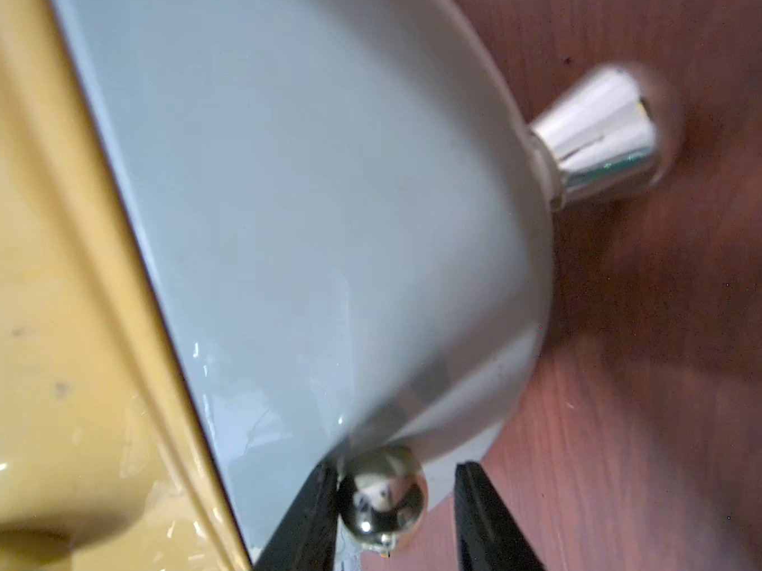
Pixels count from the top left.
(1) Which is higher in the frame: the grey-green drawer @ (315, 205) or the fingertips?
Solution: the grey-green drawer @ (315, 205)
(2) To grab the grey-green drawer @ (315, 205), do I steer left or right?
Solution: left
